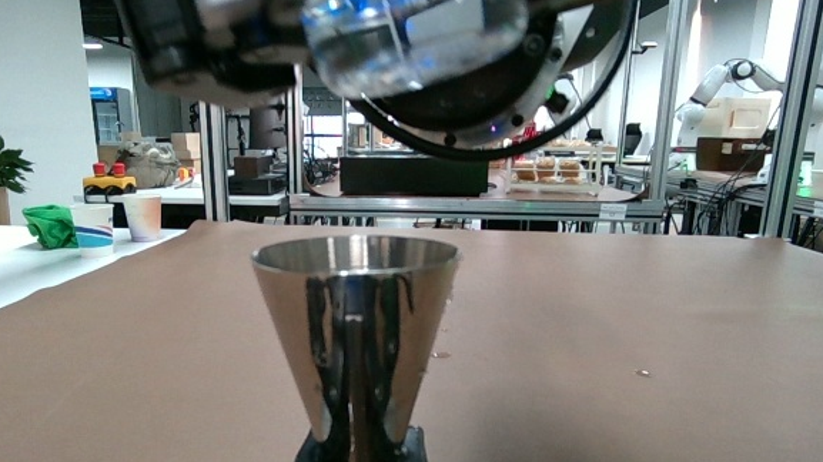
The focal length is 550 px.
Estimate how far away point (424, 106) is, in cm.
22.2
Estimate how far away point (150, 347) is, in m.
0.517
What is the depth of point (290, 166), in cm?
176.7
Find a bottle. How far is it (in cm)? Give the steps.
Pixel: (412, 4)
Edge pixels: (304, 9), (527, 9)
Size in pixels = 527 − 304 = 223 px
True size ≈ 7.2 cm
Distance = focal length × true size / size in pixels = 550 × 7.2 / 223 = 17.8 cm
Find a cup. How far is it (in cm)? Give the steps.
Pixel: (91, 218)
Edge pixels: (77, 231), (112, 229)
Size in pixels = √((112 − 77)² + (231 − 229)²) = 35 px
True size ≈ 5.8 cm
Distance = focal length × true size / size in pixels = 550 × 5.8 / 35 = 91.1 cm
